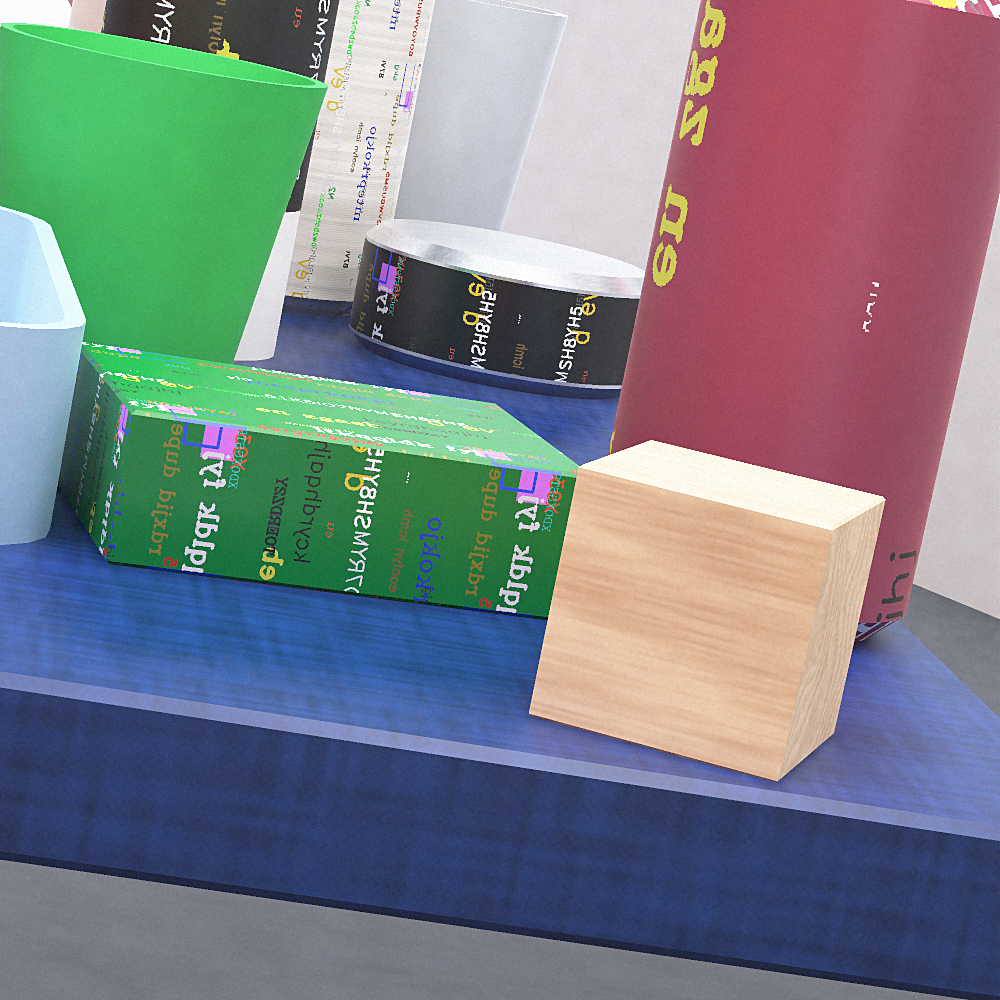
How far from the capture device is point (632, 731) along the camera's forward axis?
0.531 meters

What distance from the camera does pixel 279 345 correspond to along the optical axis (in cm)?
89.1

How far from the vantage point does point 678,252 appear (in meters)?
0.633

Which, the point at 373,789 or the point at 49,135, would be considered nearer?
the point at 373,789

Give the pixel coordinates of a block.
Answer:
(706, 607)

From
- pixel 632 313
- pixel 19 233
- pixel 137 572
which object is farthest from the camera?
pixel 632 313

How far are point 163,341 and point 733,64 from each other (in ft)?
0.629

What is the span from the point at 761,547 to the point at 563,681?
0.041 m

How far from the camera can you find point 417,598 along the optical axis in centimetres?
60.3

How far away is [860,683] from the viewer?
611 mm

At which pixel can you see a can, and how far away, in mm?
[496, 308], 884 mm

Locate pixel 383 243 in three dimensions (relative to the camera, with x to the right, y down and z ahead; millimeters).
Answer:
(-33, -72, 903)

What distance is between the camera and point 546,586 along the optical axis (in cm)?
60.9

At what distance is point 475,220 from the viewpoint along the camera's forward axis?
1.025 m

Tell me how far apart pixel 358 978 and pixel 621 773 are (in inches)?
76.17

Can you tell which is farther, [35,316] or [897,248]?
[35,316]

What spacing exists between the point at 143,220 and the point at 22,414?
0.176 metres

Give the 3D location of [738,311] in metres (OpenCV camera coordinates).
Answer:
(0.046, -0.036, 0.622)

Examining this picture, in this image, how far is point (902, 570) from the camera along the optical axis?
2.109 ft
